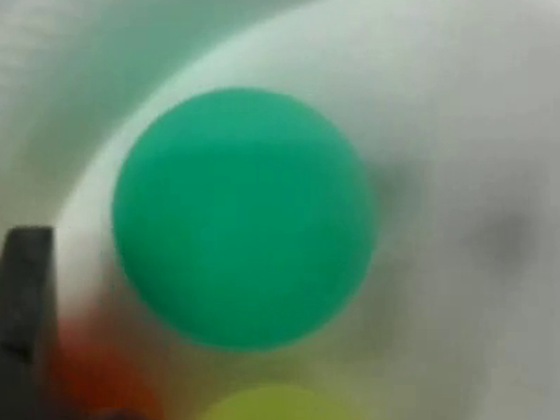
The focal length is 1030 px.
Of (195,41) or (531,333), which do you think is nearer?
(195,41)

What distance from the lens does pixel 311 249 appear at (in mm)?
174

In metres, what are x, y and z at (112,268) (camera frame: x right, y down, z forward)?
(-0.029, 0.010, 0.179)

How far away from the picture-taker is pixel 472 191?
0.588 feet

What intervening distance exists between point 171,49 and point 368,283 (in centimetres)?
5.5

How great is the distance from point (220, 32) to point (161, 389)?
6.6 centimetres

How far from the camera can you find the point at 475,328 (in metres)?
0.188

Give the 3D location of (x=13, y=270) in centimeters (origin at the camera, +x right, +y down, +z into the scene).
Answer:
(-3.6, 0.8, 13.8)

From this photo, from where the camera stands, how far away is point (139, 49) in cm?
16.2

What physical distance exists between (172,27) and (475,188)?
0.058m

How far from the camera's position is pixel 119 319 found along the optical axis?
0.182 meters

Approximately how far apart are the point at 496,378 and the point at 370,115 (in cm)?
5.3

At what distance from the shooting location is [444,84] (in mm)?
172

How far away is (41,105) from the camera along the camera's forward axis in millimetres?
161

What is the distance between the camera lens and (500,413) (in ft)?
0.633

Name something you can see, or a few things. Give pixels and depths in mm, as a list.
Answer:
- red-orange ball (98, 373): 182 mm
- green ball (245, 219): 170 mm
